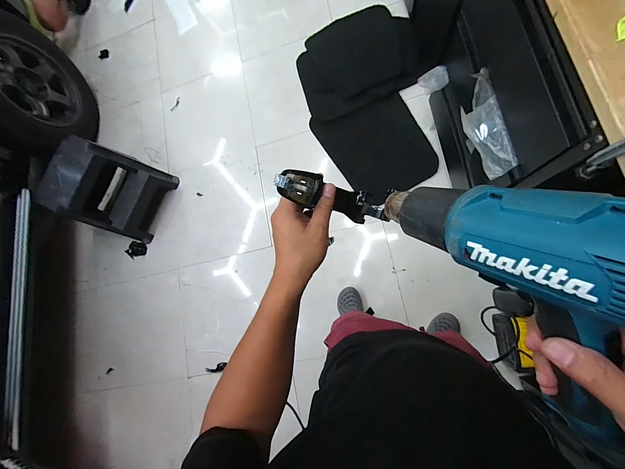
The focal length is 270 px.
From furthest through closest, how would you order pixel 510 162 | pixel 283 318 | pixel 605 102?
1. pixel 510 162
2. pixel 605 102
3. pixel 283 318

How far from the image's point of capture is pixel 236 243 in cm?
149.4

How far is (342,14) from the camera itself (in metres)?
1.494

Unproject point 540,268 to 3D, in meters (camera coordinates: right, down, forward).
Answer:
(0.145, 0.021, 0.170)

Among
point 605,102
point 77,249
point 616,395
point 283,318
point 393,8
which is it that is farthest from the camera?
point 77,249

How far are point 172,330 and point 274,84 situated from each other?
1526mm

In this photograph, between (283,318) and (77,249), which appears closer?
(283,318)

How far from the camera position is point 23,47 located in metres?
1.373

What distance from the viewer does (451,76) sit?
40.29 inches

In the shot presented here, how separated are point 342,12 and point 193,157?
1173 mm

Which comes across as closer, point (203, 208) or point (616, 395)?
point (616, 395)

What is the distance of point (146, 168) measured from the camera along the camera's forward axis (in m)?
1.430

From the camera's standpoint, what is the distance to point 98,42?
1.770m

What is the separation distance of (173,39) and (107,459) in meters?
2.516

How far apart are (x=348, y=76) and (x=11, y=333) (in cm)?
205.3

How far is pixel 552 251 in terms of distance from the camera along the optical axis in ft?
0.535

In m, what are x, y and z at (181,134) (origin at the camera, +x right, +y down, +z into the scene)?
(-0.793, -0.606, 1.627)

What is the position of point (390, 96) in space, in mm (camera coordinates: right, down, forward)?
(385, -681, 1322)

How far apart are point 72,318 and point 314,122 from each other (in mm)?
1811

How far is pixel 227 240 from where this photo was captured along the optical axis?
1515 millimetres

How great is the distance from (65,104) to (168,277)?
3.796 ft

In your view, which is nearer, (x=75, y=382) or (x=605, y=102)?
(x=605, y=102)

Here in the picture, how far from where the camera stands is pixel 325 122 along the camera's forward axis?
54.87 inches
